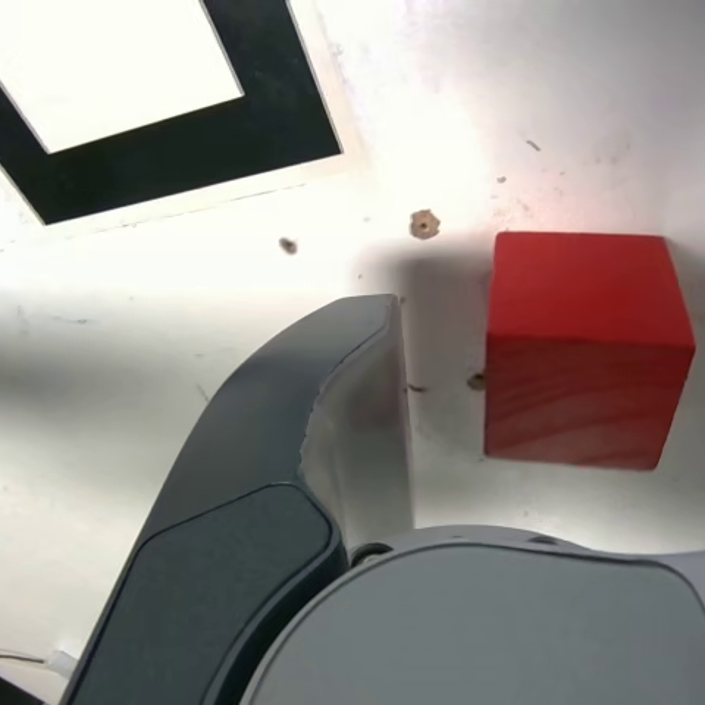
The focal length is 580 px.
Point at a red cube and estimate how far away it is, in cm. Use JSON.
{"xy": [589, 337], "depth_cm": 11.0}
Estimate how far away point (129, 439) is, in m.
0.238
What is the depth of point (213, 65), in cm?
12.8
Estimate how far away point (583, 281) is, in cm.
12.3
